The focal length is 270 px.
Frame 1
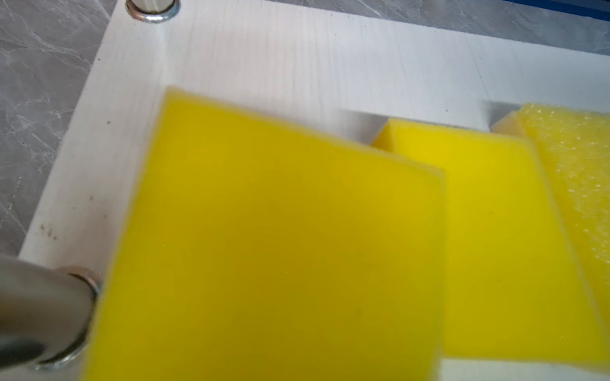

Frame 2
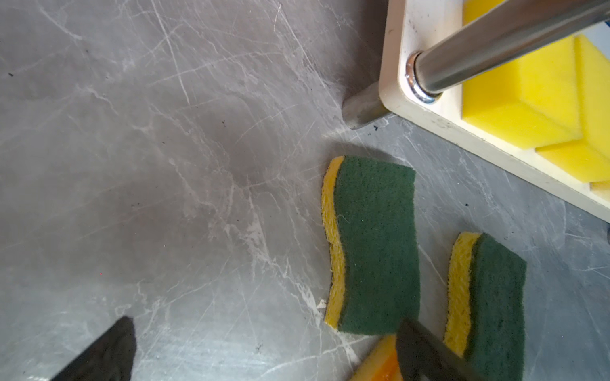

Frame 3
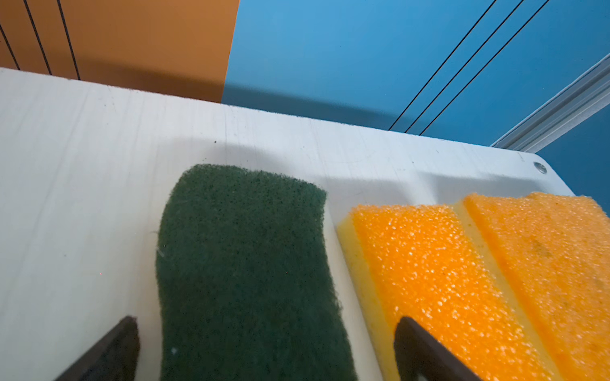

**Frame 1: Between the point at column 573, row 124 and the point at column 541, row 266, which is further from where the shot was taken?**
The point at column 573, row 124, I'd say.

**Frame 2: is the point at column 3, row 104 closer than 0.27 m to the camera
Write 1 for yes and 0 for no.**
1

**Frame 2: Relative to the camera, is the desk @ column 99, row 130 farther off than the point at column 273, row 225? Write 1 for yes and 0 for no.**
0

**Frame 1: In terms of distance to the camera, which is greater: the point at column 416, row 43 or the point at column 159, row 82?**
The more distant is the point at column 416, row 43.

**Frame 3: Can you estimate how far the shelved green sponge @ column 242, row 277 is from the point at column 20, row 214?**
The distance is about 0.096 m.

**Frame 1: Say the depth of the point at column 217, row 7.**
Somewhere near 0.161 m.

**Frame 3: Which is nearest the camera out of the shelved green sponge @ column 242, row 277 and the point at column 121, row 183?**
The shelved green sponge @ column 242, row 277 is nearer the lens.

